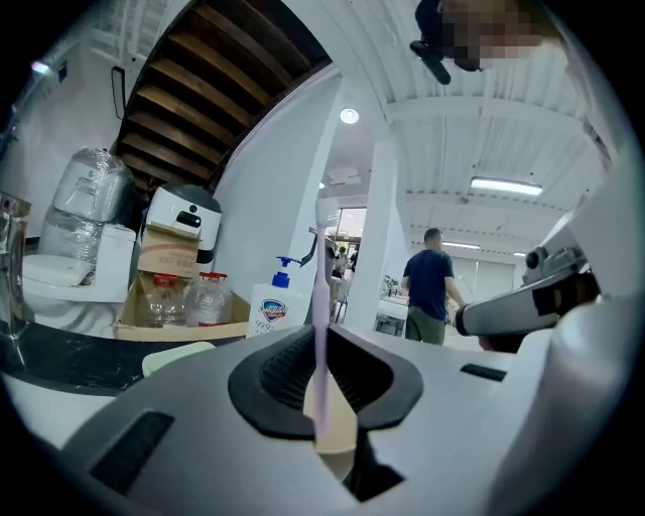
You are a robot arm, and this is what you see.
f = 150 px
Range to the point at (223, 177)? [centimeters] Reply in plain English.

The point at (223, 177) lies at roughly 167 cm from the camera.

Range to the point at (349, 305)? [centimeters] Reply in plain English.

The point at (349, 305) lies at roughly 132 cm from the camera.

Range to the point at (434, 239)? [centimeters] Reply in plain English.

The point at (434, 239) lies at roughly 129 cm from the camera.

